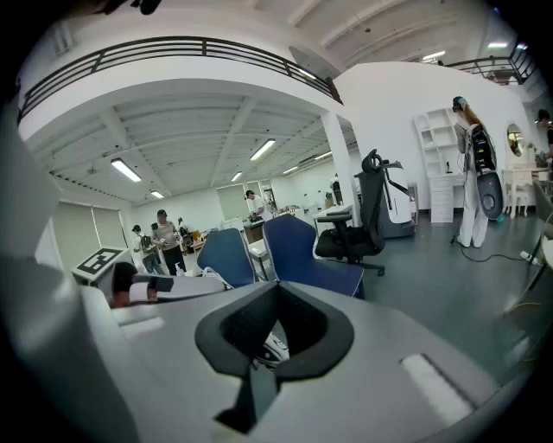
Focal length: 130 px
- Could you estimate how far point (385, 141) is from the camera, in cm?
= 193.9
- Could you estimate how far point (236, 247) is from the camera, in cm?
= 80.4
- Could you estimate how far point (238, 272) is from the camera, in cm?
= 81.3
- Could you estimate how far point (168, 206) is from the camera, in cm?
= 454.4
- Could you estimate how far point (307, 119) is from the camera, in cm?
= 263.7
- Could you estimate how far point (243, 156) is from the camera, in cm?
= 386.9
